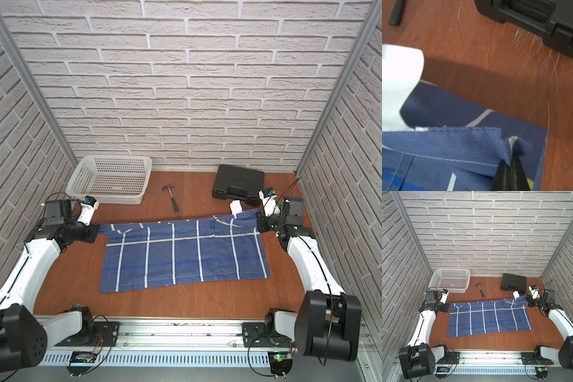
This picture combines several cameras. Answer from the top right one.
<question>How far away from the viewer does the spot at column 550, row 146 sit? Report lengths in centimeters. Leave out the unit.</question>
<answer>21.7</answer>
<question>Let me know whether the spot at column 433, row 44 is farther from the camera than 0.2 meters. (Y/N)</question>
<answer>Y</answer>
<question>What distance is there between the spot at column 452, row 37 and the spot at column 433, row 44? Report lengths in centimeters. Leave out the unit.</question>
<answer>4.1</answer>
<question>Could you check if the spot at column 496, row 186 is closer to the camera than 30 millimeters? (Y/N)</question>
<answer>N</answer>
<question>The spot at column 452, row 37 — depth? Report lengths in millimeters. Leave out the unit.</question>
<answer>332</answer>
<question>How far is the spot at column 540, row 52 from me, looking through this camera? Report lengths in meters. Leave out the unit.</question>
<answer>0.268</answer>
